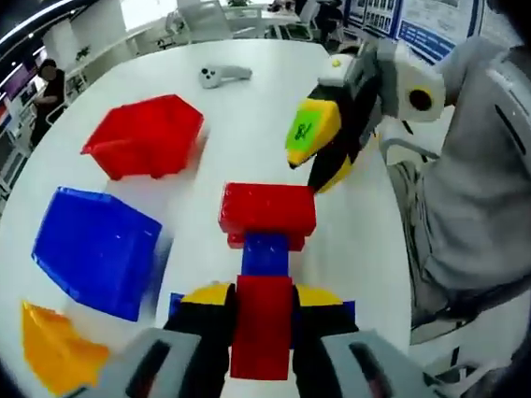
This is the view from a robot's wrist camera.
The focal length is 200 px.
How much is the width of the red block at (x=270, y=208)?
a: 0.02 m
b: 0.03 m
b
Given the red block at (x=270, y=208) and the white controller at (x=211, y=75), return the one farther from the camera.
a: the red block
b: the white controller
b
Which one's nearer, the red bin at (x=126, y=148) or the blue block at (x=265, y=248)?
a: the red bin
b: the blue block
b
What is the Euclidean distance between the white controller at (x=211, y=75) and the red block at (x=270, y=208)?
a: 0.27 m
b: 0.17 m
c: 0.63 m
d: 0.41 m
d
